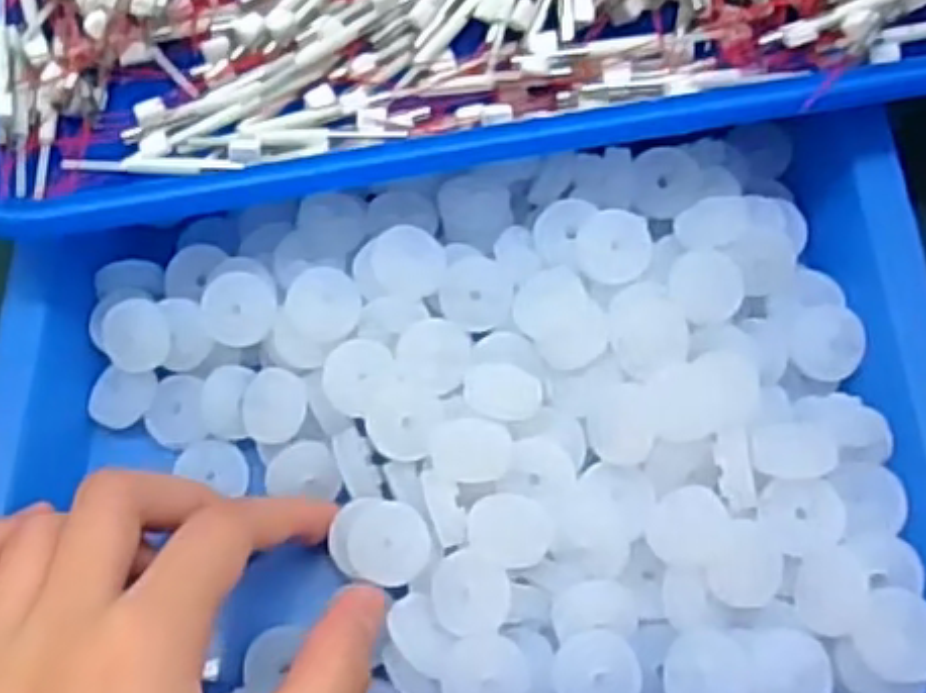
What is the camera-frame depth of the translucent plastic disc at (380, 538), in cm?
30.4
